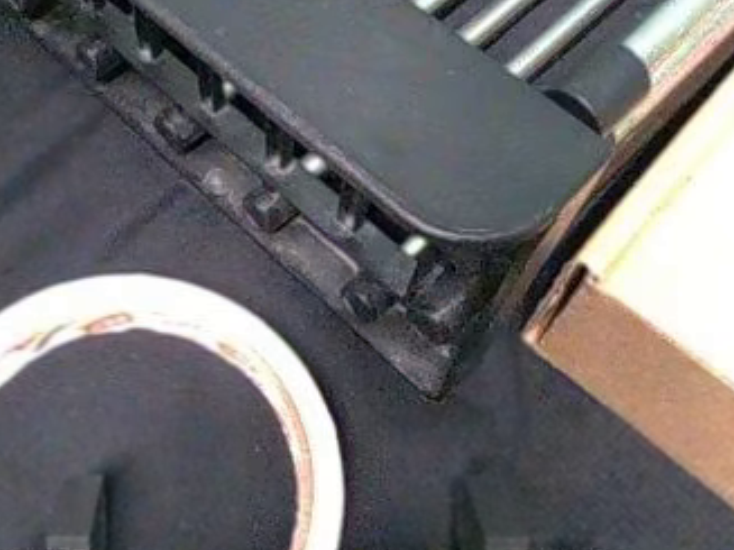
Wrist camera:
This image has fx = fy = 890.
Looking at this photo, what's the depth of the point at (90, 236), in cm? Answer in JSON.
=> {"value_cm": 21.2}
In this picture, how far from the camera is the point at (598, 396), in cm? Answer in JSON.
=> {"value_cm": 20.5}
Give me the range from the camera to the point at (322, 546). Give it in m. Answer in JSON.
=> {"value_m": 0.175}
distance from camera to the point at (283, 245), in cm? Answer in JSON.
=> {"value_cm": 21.2}
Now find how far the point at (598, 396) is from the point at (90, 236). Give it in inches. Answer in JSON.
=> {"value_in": 4.9}
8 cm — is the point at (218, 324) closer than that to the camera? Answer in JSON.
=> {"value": false}
